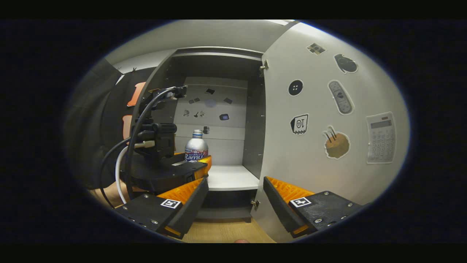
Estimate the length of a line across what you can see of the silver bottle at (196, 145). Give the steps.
Real span ≈ 6.3 cm
Endpoints: (185, 145), (207, 145)
Span in the image = 207 - 185 = 22 px
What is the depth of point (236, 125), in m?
0.613
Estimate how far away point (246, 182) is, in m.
0.366
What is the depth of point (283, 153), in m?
0.223
